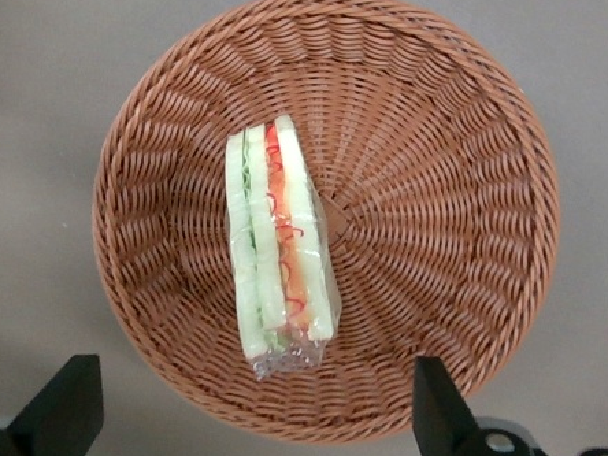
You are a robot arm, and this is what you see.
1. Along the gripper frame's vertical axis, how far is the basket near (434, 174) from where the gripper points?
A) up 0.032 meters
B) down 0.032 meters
A
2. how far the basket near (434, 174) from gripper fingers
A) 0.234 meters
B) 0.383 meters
A
